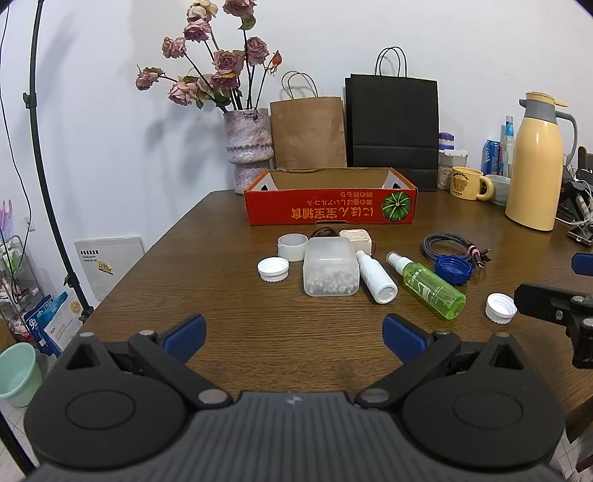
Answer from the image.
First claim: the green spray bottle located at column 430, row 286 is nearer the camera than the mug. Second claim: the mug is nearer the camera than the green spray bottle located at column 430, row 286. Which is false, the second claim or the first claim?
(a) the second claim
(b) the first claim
(a) the second claim
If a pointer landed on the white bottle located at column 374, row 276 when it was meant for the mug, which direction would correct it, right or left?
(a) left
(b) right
(b) right
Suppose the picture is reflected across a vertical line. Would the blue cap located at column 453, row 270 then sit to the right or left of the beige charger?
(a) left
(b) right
(a) left
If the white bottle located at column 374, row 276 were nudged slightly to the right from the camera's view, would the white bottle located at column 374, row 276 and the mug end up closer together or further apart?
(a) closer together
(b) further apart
(a) closer together
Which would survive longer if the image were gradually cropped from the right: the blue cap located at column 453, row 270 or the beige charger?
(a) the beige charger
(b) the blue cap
(a) the beige charger
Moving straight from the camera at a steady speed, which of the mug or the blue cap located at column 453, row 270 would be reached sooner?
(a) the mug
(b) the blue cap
(b) the blue cap
